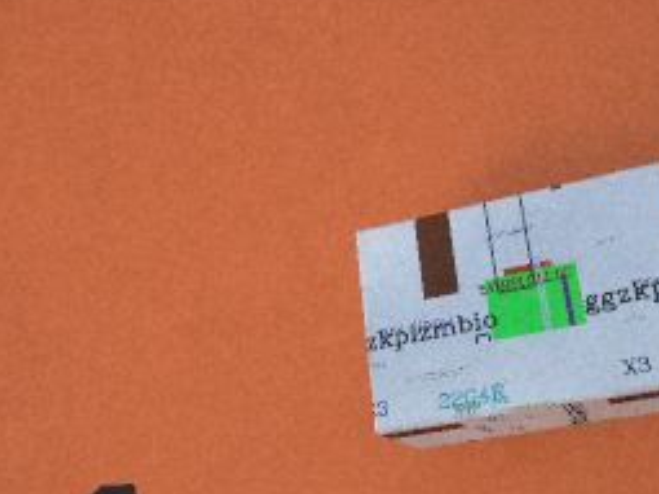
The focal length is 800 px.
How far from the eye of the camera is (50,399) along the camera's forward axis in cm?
23.5

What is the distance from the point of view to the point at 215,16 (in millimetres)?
257

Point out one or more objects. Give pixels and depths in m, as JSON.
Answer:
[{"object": "box", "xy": [590, 301], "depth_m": 0.151}]

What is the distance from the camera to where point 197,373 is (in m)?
0.219

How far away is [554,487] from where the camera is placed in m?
0.174

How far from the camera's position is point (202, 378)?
218 mm

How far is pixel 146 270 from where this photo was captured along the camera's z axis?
0.775 feet
